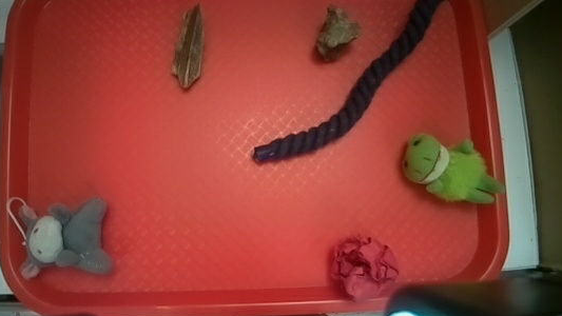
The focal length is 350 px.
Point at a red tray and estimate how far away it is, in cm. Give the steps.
Pixel: (146, 152)
Edges: (0, 139), (497, 127)
Size in the image = sqrt((497 - 0)**2 + (139 - 127)**2) = 497 px
Real size ~ 40.0 cm
Distance = focal length * real size / size in the image = 350 * 40.0 / 497 = 28.2 cm
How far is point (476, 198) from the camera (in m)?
0.25
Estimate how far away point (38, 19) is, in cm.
28.6
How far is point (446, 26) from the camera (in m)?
0.30
